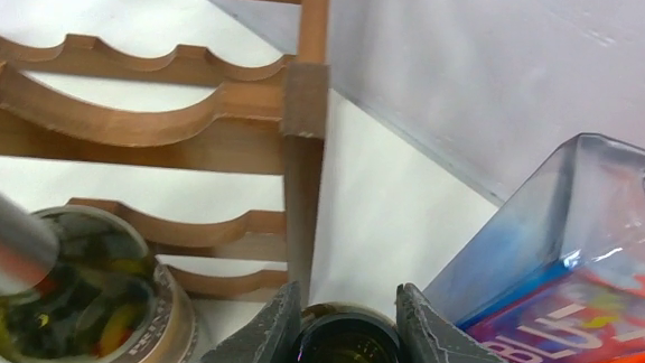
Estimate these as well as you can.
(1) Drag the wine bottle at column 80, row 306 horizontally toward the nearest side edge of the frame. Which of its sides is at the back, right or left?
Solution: right
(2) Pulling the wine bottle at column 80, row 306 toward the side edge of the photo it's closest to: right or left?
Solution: left
